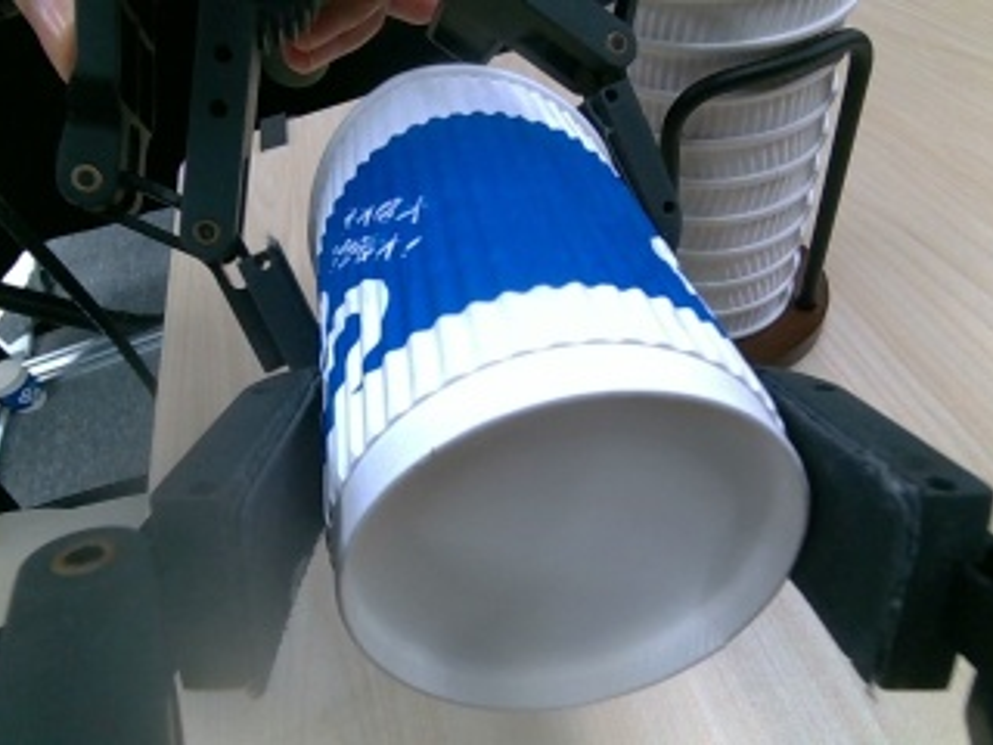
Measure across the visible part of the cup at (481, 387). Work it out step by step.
Physical size ≈ 5.0 cm
Opposite edges: (323, 396), (748, 372)
Apparent size = √((748 − 323)² + (396 − 372)²) = 426 px
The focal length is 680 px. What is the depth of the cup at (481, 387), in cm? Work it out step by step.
Depth = focal length × physical size / apparent size = 680 × 5.0 / 426 = 8.0 cm
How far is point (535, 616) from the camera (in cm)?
8.4
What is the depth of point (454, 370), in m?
0.070
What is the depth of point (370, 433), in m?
0.072
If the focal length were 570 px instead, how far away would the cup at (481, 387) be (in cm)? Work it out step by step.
Depth = focal length × physical size / apparent size = 570 × 5.0 / 426 = 6.7 cm
